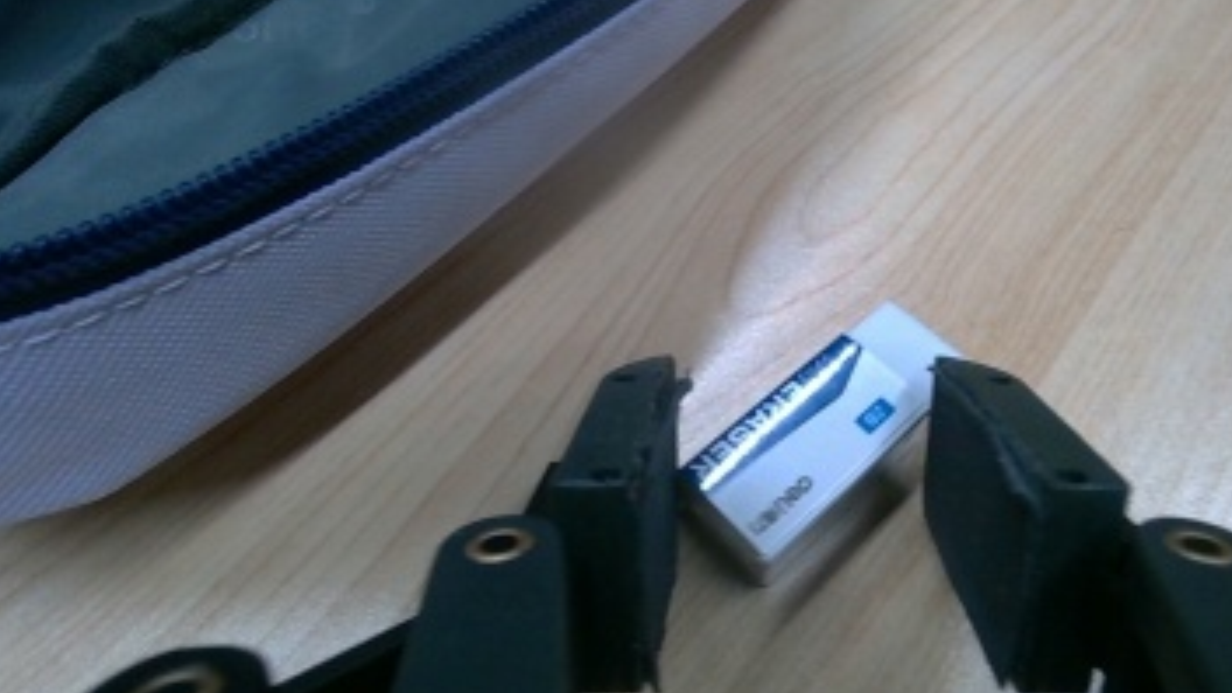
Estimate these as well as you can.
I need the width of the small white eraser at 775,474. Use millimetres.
18 millimetres

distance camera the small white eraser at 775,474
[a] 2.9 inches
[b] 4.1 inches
b

